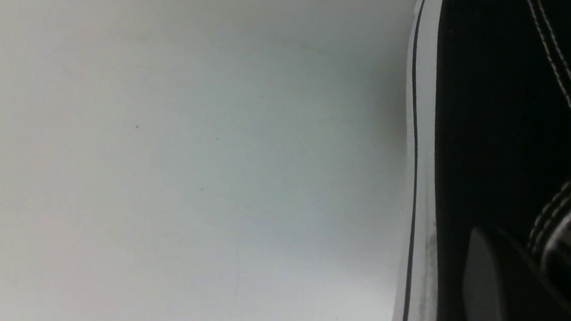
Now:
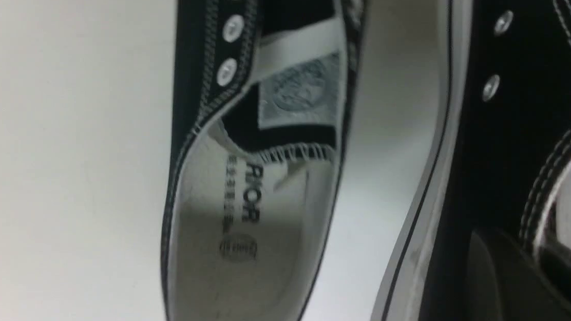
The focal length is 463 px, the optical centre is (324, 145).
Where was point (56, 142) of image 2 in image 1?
[210, 201]
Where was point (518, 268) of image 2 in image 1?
on the gripper
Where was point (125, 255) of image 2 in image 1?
out of view
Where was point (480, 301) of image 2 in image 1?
on the gripper
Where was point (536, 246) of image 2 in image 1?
on the gripper
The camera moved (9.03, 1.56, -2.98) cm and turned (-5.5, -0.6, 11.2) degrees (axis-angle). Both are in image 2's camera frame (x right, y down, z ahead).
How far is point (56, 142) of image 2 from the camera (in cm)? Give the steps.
In image 1: (210, 201)
Lens distortion: small
Without the rotation = (210, 201) rotated by (5.5, 0.6, -11.2) degrees = (225, 177)
Parallax in x = 225 - 56 = 169 px
Pixels from centre = 225 - 324 = -99 px
Depth = (focal length * move right - pixels from centre * move ahead) / parallax = (463 * 9.03 - (-99) * (-2.98)) / 169 = (4180.89 - 295.02) / 169 = 3885.87 / 169 = 23.0 cm
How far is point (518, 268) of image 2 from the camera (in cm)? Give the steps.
In image 1: it moves with the camera, so can't triangulate
Depth by eye: about 9.4 cm
